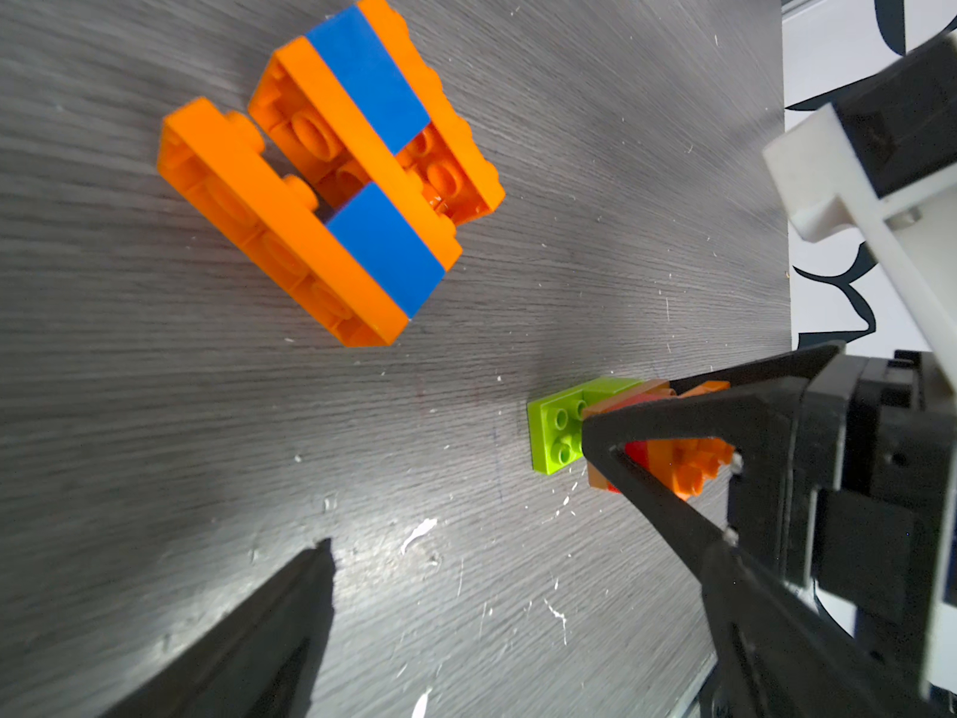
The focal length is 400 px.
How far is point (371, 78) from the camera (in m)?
0.11
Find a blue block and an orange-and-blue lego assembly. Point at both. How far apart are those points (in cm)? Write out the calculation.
Blue block: at (352, 51), depth ≈ 10.6 cm
Orange-and-blue lego assembly: at (352, 108), depth ≈ 10.6 cm
Gap in the image plane ≈ 1.4 cm
Depth gap = 10.6 - 10.6 = 0.0 cm
Distance = sqrt(gap in the image plane^2 + depth gap^2) = sqrt(1.4^2 + 0.0^2) = 1.4 cm
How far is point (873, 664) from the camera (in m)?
0.06
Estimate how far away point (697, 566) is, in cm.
11.8
